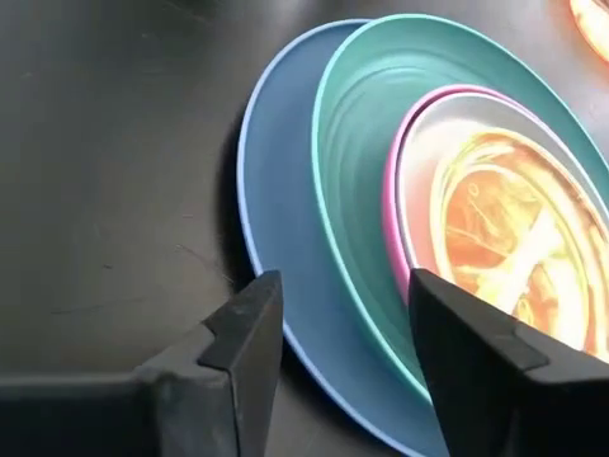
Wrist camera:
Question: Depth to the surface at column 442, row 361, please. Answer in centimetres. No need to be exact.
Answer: 9

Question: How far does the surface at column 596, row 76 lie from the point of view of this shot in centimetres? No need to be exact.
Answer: 46

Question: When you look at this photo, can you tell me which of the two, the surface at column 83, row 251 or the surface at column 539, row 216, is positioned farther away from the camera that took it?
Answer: surface at column 539, row 216

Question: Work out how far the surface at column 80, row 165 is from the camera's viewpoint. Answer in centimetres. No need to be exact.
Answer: 17

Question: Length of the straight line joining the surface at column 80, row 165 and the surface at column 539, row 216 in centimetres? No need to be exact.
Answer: 25

